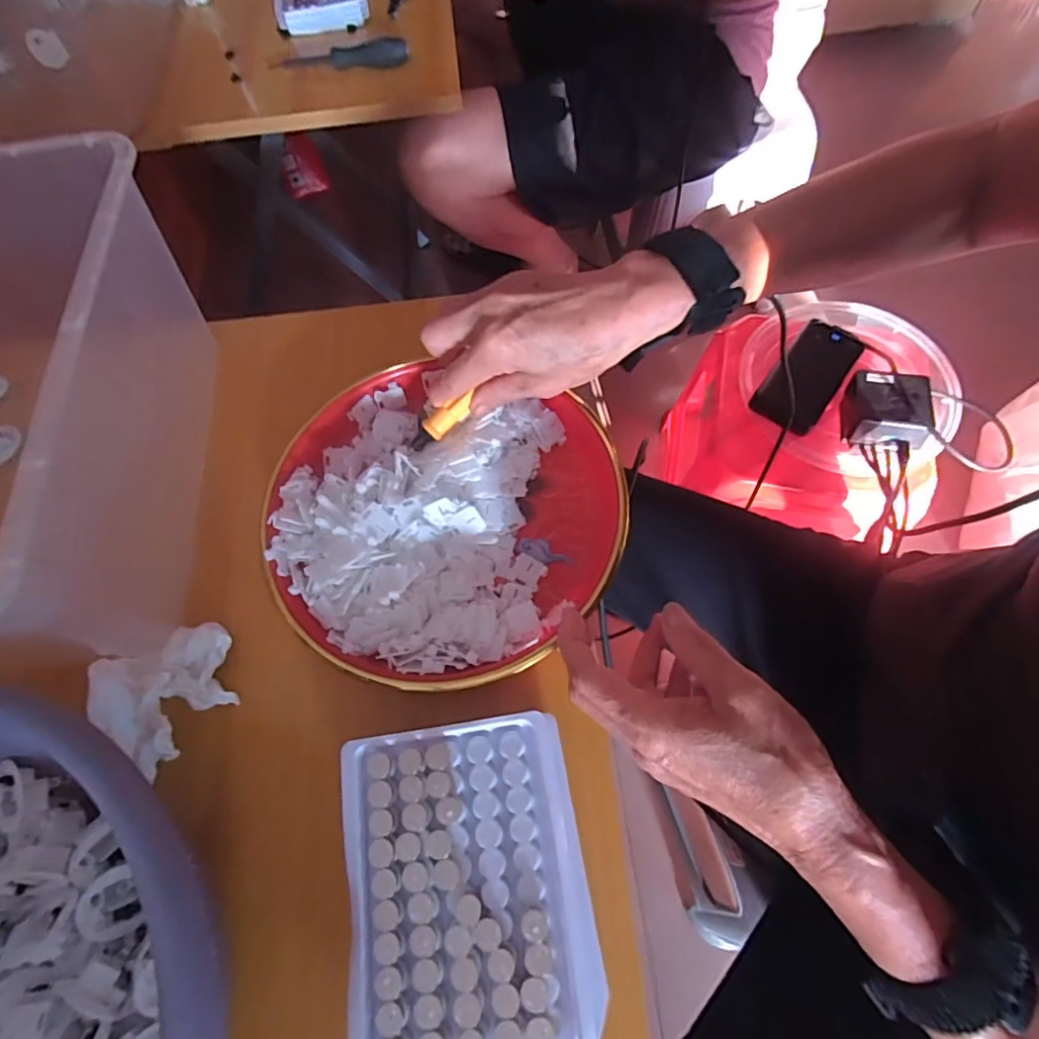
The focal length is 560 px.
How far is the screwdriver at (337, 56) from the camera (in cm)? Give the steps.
Edges: (282, 60), (409, 60)
Actual size across the line of sight ≈ 12.5 cm
Apparent size = 409 − 282 = 127 px
Depth = focal length × actual size / apparent size = 560 × 12.5 / 127 = 55.1 cm
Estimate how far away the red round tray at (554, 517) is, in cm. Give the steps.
Edges: (262, 519), (629, 519)
Actual size across the line of sight ≈ 22.8 cm
Apparent size = 629 − 262 = 367 px
Depth = focal length × actual size / apparent size = 560 × 22.8 / 367 = 34.8 cm
